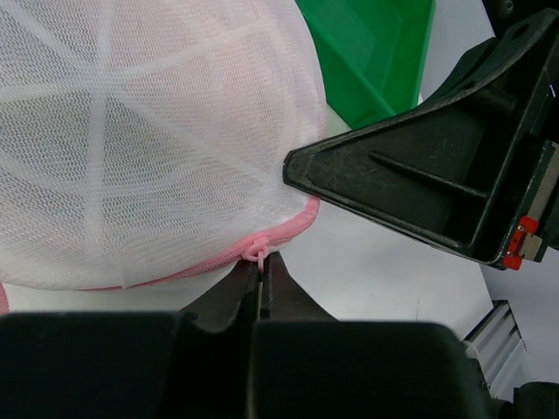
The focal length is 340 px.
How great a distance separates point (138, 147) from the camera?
0.107m

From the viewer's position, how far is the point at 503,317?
57.6 centimetres

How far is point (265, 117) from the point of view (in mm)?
133

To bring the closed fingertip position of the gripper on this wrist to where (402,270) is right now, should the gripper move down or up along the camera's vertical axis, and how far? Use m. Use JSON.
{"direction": "down", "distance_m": 0.056}

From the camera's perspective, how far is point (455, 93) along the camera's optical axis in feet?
0.443

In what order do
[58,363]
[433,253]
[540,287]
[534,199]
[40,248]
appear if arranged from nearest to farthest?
[58,363]
[40,248]
[534,199]
[433,253]
[540,287]

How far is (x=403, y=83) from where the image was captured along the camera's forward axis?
1.563ft

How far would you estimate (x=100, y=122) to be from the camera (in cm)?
9.9

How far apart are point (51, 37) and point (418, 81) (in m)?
0.462

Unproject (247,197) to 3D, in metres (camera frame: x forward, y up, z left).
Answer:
(0.132, 0.005, 0.012)

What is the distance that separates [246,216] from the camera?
132mm

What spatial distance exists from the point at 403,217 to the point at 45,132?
0.127m

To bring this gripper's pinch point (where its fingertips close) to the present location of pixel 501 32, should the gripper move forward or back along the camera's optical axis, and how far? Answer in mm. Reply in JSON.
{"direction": "forward", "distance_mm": 33}

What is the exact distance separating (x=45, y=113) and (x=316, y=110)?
96mm

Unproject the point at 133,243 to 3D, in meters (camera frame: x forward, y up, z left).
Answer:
(0.111, -0.010, 0.047)

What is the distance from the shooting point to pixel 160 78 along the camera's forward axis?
10.9 centimetres

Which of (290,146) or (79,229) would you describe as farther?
(290,146)

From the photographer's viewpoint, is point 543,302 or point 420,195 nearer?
point 420,195

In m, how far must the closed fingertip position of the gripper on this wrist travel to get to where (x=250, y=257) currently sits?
0.025

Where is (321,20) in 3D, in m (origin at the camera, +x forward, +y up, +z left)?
(0.472, 0.266, -0.061)

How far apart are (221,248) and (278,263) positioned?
2.2 centimetres

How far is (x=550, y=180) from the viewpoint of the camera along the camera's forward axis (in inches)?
4.90

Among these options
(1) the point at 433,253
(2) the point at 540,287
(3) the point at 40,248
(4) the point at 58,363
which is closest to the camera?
(4) the point at 58,363

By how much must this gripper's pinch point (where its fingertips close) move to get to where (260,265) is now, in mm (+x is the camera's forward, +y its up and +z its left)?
(-32, -1, 0)

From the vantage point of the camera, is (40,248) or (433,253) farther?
(433,253)

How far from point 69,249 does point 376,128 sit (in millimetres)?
117
